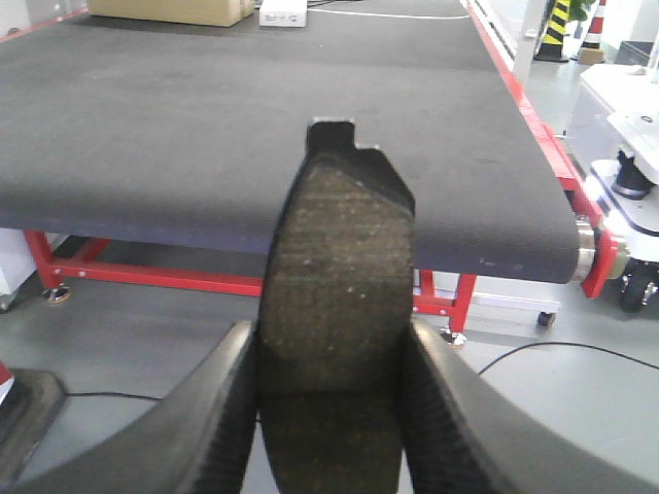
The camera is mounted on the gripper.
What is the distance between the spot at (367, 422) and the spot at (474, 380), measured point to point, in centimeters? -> 3.7 cm
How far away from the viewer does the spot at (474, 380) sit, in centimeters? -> 8.9 cm
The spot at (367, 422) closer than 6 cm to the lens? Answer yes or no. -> no
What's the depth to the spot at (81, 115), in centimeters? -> 86.9 cm
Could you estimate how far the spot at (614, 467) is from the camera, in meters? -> 0.064 m
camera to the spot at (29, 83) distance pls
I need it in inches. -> 39.3 in
